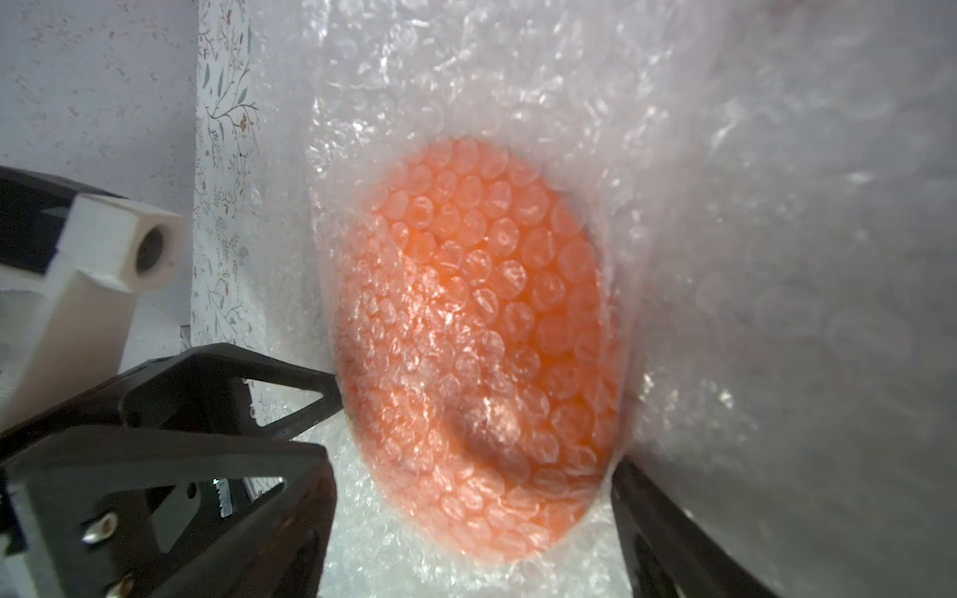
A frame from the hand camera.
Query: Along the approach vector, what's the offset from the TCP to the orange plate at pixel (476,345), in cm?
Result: 3.0 cm.
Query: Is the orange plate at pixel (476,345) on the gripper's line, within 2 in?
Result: Yes.
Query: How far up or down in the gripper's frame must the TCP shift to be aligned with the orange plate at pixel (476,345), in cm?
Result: Up by 2.4 cm.
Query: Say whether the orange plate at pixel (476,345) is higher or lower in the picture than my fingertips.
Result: Higher.
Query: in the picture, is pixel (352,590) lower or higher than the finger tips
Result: Lower.
